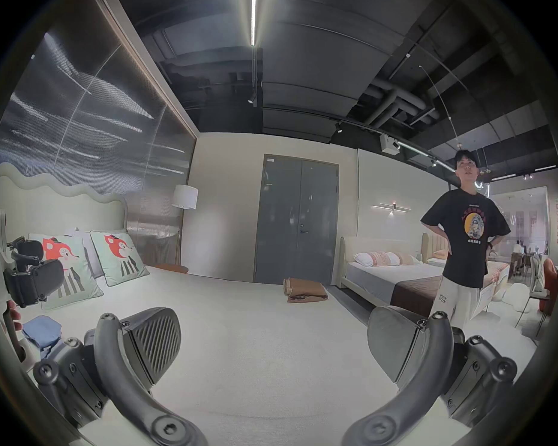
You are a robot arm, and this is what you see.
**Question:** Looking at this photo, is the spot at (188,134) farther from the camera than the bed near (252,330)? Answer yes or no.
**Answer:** yes

